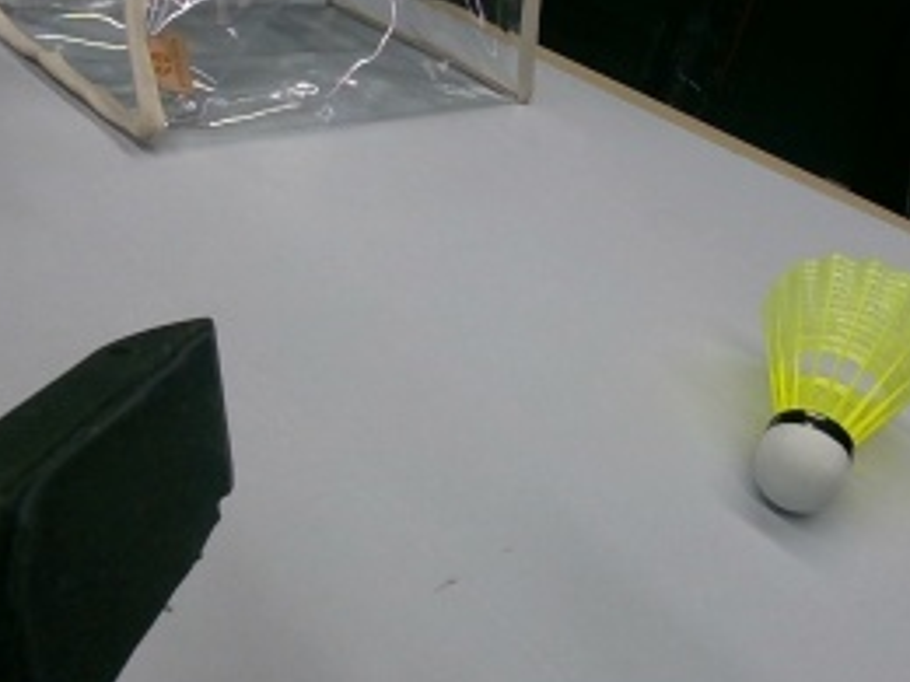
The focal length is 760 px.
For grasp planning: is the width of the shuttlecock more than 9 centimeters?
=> No
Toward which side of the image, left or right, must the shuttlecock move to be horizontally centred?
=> Left
